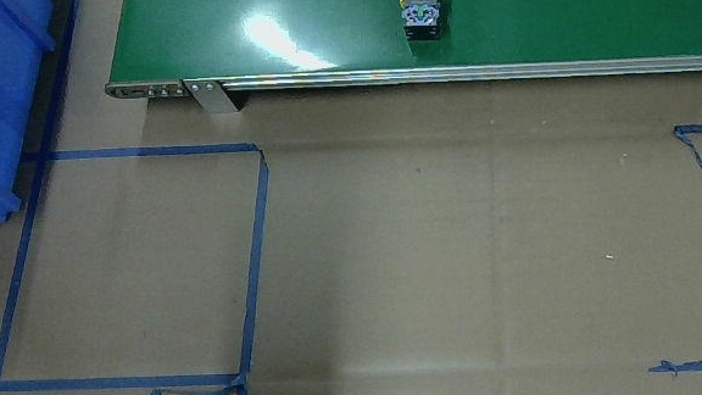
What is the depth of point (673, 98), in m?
0.90
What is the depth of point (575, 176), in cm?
86.1
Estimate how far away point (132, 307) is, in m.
0.83
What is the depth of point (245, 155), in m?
0.90
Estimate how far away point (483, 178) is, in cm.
86.8
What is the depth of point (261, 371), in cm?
79.8
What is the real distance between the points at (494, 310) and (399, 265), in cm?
10.4
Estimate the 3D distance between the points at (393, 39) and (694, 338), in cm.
41.2
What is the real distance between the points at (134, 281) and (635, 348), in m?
0.49
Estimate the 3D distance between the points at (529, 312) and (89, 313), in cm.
42.8
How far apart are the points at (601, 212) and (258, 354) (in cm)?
35.7
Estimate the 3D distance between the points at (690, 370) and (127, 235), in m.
0.57
